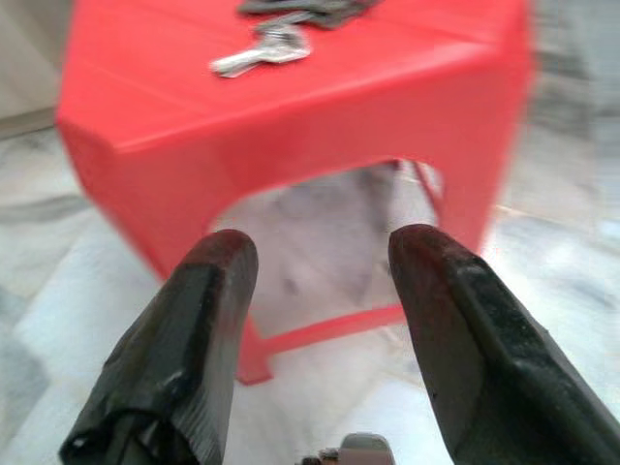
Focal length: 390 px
> Could you estimate how far the keys at (276, 44) is from the camera? Use a full sentence.
From where the picture was taken, the keys at (276, 44) are about 190 millimeters away.
> Guess how far the spot at (537, 253) is from the lens. Use a full sentence.
The camera's distance to the spot at (537, 253) comes out to 611 millimeters.
> Of the spot at (229, 22) and the spot at (395, 194), which one is farther from the camera? Use a full sentence.
Comparing how far the spot at (395, 194) and the spot at (229, 22) are from the camera, the farther is the spot at (395, 194).
> Depth of the spot at (603, 208) from the viewer? Use a full sentence.
The spot at (603, 208) is at a depth of 641 millimeters.
> If I'm looking through this camera, how far away is the spot at (492, 28)? Use a full sentence.
The spot at (492, 28) sits 184 millimeters from the camera.
